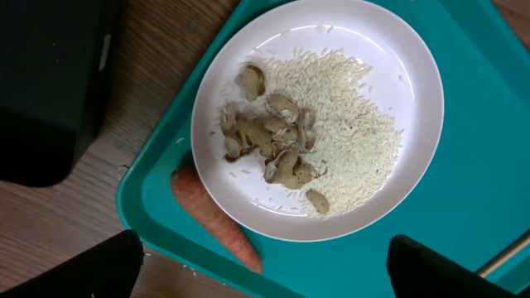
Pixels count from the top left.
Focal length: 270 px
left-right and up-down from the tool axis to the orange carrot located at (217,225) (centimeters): 3.8 to the left, 7.5 down
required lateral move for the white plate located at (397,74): right
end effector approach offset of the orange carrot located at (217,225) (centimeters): 9.3
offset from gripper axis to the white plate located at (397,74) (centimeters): 9.9 to the right, 3.4 up
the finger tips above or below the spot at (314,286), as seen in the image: above
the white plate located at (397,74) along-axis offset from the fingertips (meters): 0.134
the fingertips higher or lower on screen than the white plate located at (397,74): lower
